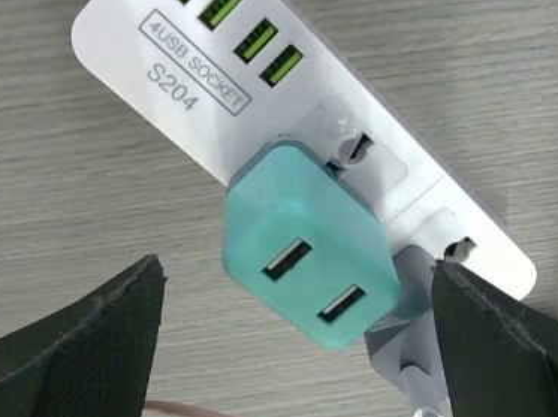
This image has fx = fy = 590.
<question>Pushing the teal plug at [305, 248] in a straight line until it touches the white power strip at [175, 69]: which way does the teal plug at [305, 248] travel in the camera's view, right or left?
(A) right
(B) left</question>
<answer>B</answer>
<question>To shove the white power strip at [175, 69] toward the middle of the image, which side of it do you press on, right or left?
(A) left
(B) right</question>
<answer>A</answer>
